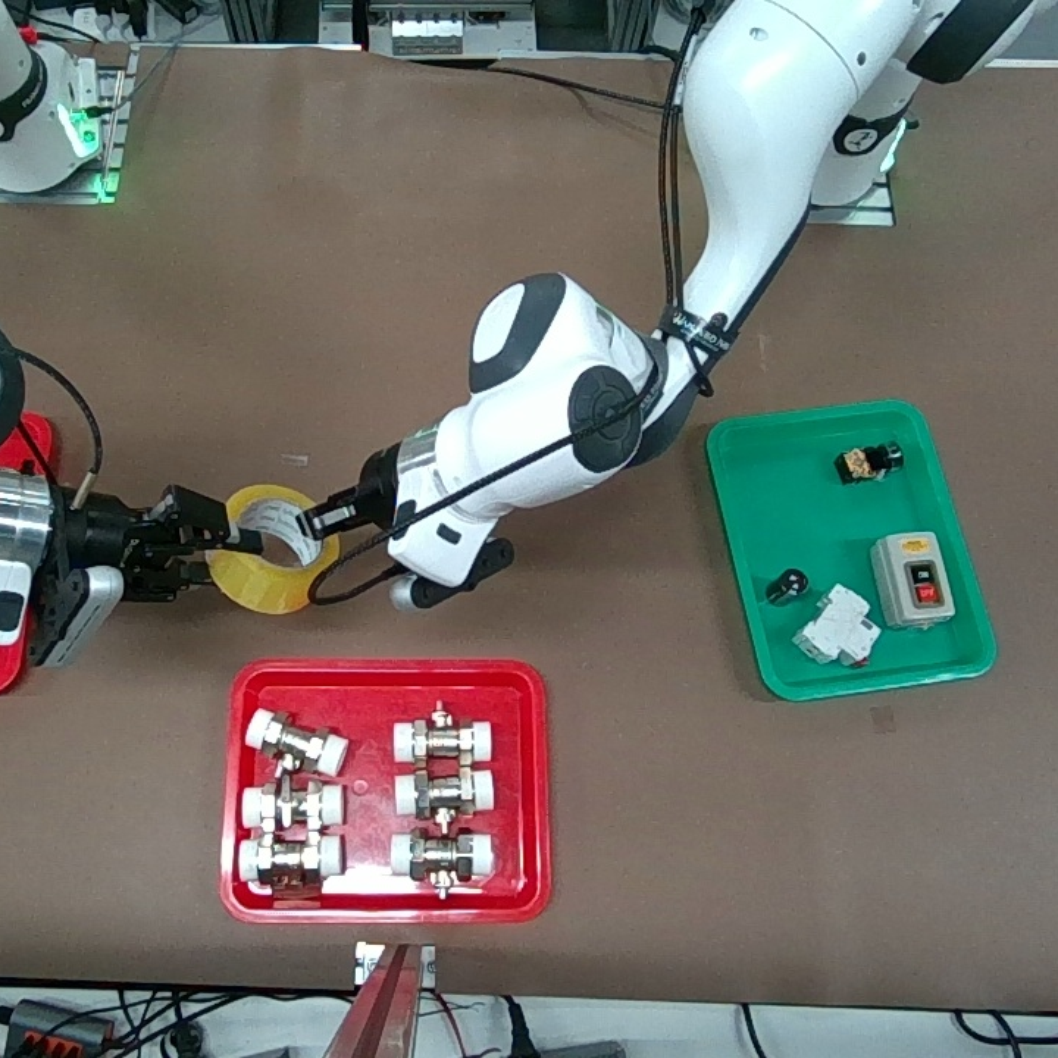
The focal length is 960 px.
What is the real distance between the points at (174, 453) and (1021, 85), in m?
1.255
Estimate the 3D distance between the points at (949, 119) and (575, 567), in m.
0.843
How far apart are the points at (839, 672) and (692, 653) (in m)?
0.159
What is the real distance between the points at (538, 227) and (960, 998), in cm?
99.0
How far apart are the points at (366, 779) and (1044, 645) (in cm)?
77.0
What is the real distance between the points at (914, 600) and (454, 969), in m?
0.621
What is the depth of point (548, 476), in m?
0.636
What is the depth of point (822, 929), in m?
0.976
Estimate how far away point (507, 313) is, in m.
0.688
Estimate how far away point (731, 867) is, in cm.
100.0
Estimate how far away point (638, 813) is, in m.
1.016
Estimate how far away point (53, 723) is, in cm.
104.4
